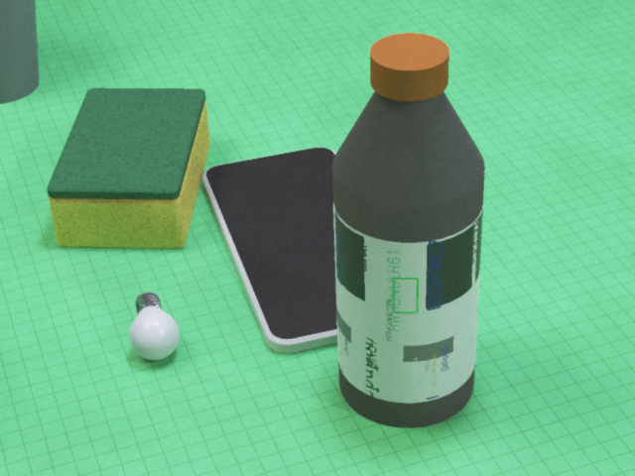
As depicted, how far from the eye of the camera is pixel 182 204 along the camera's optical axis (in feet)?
2.21

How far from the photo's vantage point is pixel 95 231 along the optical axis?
0.68 meters

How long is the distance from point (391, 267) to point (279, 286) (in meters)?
0.13

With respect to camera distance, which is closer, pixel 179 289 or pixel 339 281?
pixel 339 281

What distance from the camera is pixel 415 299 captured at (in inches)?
20.94

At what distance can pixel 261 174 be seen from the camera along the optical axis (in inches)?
28.53

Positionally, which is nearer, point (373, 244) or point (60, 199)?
point (373, 244)

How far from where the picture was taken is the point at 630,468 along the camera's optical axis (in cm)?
55.1

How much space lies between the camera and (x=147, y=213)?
671mm

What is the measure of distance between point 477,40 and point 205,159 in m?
0.22

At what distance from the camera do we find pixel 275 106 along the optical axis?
799 millimetres

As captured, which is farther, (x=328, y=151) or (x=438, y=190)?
(x=328, y=151)

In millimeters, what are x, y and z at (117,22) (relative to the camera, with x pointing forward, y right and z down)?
(896, -135, -146)

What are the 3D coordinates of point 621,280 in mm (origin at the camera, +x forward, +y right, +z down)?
(652, 150, 21)

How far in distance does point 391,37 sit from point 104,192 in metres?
0.21

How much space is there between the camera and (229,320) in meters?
0.64

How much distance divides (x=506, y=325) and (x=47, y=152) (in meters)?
0.30
